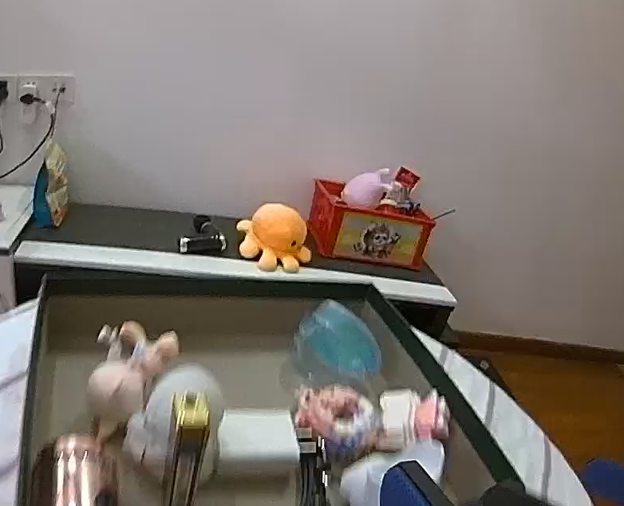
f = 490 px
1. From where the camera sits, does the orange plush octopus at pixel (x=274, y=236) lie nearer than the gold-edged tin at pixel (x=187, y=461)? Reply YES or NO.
NO
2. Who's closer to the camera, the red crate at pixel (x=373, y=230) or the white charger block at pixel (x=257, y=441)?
The white charger block
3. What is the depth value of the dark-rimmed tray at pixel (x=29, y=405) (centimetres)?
22.1 cm
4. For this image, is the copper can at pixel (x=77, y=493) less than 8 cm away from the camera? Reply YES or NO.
NO
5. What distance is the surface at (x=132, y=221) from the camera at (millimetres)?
1292 mm
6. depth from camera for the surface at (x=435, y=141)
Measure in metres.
1.561 m
